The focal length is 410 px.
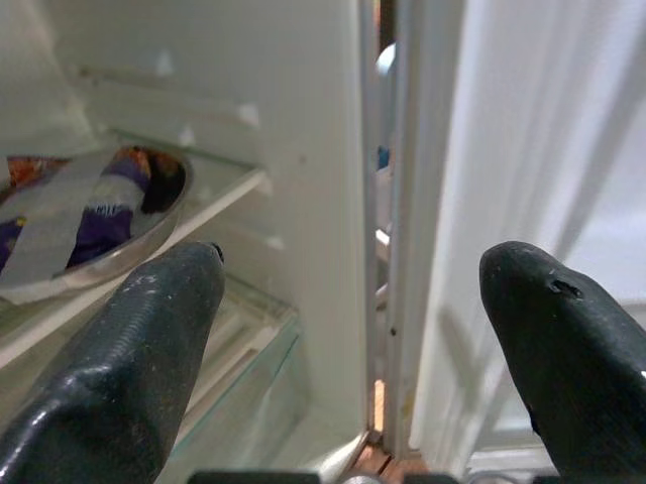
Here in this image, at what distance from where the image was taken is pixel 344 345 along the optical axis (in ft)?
1.50

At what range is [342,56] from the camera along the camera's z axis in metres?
0.25

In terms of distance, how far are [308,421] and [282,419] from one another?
2.02 inches

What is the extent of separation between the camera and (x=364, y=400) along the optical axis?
52.1 centimetres

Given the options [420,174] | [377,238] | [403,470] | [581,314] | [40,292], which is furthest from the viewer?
[403,470]

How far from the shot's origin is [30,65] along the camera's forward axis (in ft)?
1.34

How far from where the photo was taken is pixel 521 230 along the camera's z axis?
284 millimetres

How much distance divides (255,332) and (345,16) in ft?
1.00

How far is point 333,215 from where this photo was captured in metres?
0.34

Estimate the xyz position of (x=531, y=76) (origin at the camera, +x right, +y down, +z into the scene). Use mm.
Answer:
(109, -88, 217)

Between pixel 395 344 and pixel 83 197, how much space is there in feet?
0.99

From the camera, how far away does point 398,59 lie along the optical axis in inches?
9.25

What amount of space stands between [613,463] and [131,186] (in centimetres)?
29.3

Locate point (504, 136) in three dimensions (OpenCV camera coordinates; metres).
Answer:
(0.105, -0.061, 0.241)

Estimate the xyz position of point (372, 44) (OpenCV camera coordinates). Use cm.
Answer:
(2.8, -11.3, 23.6)

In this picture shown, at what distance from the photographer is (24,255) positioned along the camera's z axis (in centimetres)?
23.0

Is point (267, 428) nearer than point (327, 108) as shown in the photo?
No

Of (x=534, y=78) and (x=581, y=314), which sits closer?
(x=581, y=314)

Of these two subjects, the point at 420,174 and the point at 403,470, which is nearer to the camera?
the point at 420,174

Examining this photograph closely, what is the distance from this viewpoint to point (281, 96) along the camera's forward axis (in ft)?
0.96

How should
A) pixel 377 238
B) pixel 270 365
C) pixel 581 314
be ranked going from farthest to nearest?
pixel 270 365 → pixel 377 238 → pixel 581 314

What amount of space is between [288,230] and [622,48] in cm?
26.8

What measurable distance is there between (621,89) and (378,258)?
0.20 meters
